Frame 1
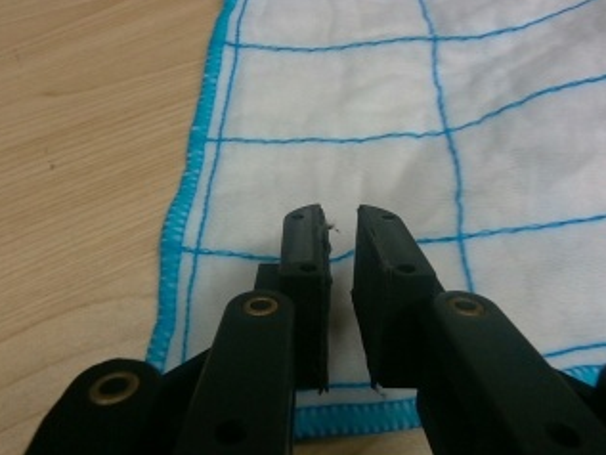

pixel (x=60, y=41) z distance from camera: 18.7cm
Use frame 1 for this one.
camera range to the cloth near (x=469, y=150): 14.8cm
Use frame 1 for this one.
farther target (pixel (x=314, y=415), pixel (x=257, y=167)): pixel (x=257, y=167)
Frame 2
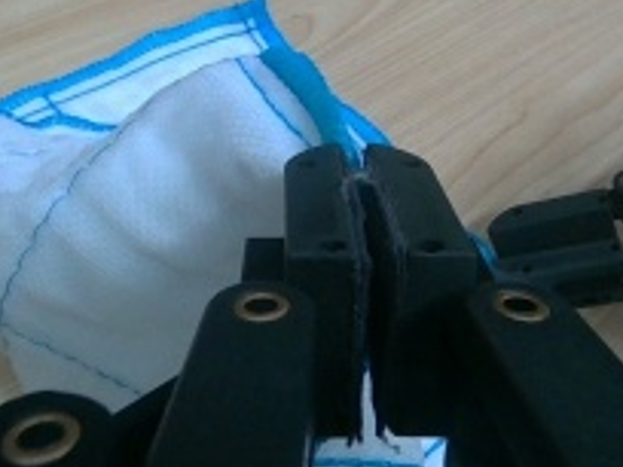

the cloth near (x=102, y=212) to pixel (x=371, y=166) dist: 6.6cm
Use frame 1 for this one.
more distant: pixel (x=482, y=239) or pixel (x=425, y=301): pixel (x=482, y=239)
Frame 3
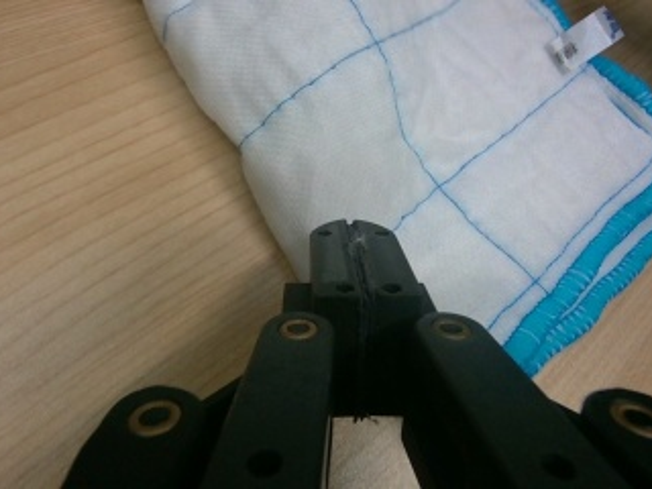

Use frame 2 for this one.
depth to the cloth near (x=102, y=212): 14.2cm
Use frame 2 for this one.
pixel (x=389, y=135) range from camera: 26.5cm
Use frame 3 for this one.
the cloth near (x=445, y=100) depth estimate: 15.2cm
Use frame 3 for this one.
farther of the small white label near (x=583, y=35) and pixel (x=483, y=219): the small white label near (x=583, y=35)
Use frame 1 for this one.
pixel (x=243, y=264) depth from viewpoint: 12.8cm
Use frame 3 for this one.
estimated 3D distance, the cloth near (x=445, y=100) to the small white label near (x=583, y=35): 6.9cm
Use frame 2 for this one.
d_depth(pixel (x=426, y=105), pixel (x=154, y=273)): 13.8cm
